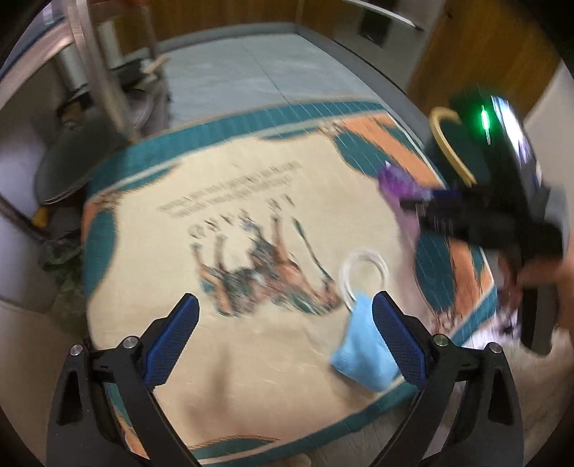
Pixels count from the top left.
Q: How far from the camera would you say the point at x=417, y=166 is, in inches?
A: roughly 10.8 in
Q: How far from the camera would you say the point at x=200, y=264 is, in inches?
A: roughly 7.8 in
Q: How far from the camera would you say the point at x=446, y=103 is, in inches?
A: roughly 18.8 in
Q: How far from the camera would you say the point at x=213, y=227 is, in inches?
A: roughly 8.4 in
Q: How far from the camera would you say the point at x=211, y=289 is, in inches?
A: roughly 7.4 in
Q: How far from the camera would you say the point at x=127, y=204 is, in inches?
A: roughly 8.4 in
